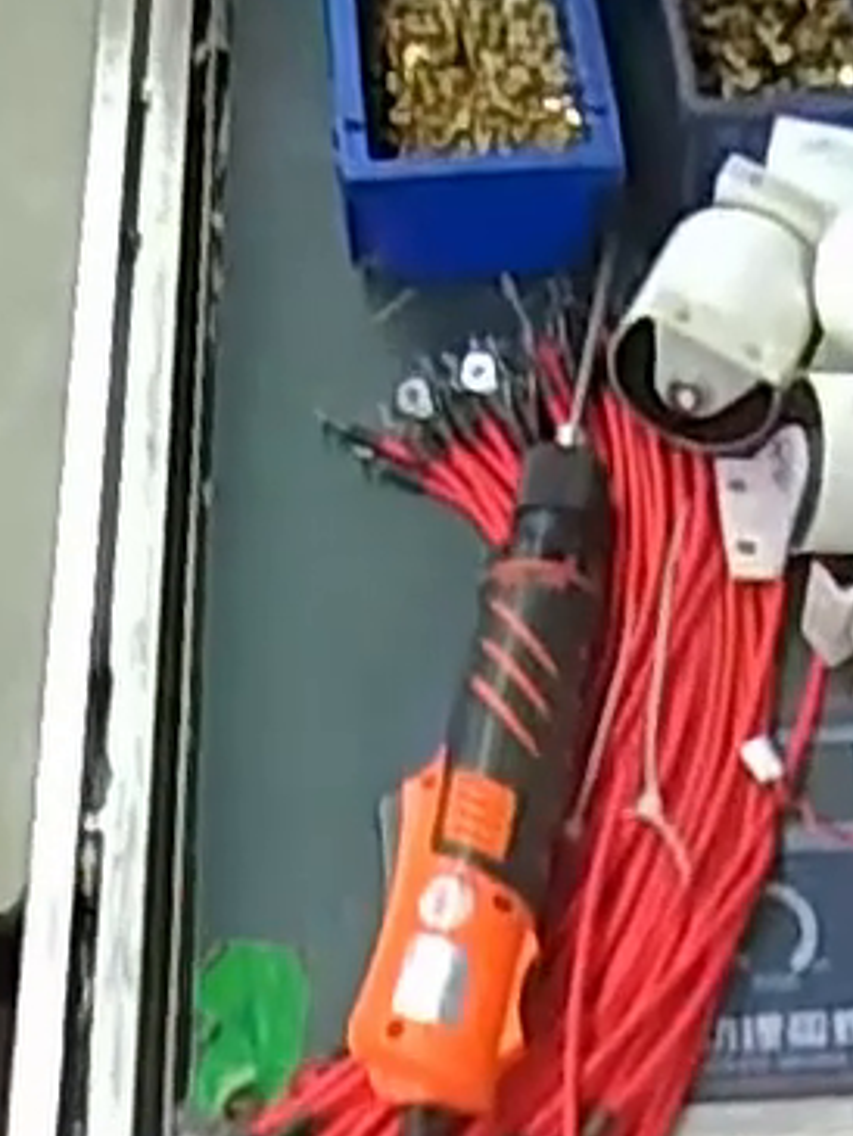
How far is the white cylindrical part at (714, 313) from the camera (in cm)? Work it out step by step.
Edges: (776, 219), (665, 435)
Actual size ≈ 8.6 cm
Size in the image = √((776 - 665)² + (435 - 219)²) = 243 px
Focal length ≈ 1960 px
Distance from the camera = focal length · actual size / size in the image = 1960 · 8.6 / 243 = 69.4 cm
